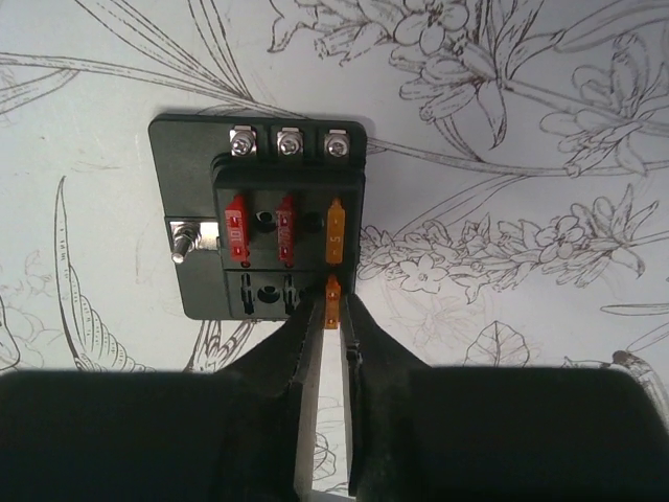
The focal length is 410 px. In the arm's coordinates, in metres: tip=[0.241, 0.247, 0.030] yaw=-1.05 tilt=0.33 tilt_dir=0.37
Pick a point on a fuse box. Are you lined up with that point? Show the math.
Fuse box: pixel (263, 194)
Going straight down, the gripper lands at: (322, 303)
Error right in the image ≈ -0.016 m
Error up in the image ≈ 0.042 m
Image right, in the arm's axes = (cos(yaw), sin(yaw)) = (cos(-1.05), sin(-1.05)) = (0.498, -0.867)
Image up, in the arm's axes = (-sin(yaw), cos(yaw)) = (0.867, 0.498)
Move = error right × image right + error up × image up = -0.016 × (0.498, -0.867) + 0.042 × (0.867, 0.498) = (0.028, 0.035) m
Target = tip + move = (0.241, 0.247) + (0.028, 0.035) = (0.269, 0.282) m
Length of the move = √(0.028² + 0.035²) = 0.045 m
Lined up (within 0.02 m)? 0.045 ≥ 0.02, so no
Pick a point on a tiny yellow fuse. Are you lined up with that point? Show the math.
Tiny yellow fuse: pixel (336, 213)
Going straight down, the gripper lands at: (322, 303)
Error right in the image ≈ 0.005 m
Error up in the image ≈ 0.037 m
Image right, in the arm's axes = (cos(yaw), sin(yaw)) = (cos(-1.05), sin(-1.05)) = (0.498, -0.867)
Image up, in the arm's axes = (-sin(yaw), cos(yaw)) = (0.867, 0.498)
Move = error right × image right + error up × image up = 0.005 × (0.498, -0.867) + 0.037 × (0.867, 0.498) = (0.035, 0.014) m
Target = tip + move = (0.241, 0.247) + (0.035, 0.014) = (0.276, 0.261) m
Length of the move = √(0.035² + 0.014²) = 0.038 m
Lined up (within 0.02 m)? 0.038 ≥ 0.02, so no
